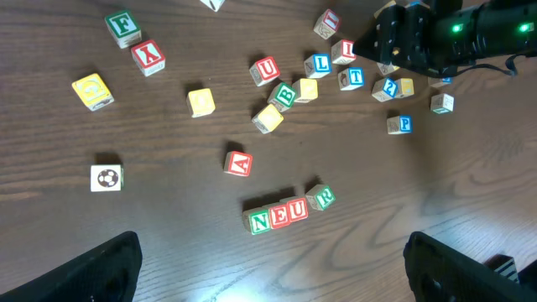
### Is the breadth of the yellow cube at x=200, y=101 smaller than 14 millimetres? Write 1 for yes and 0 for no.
0

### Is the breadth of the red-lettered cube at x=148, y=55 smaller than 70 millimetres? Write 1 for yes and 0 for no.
1

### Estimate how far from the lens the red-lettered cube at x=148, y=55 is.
About 339 millimetres

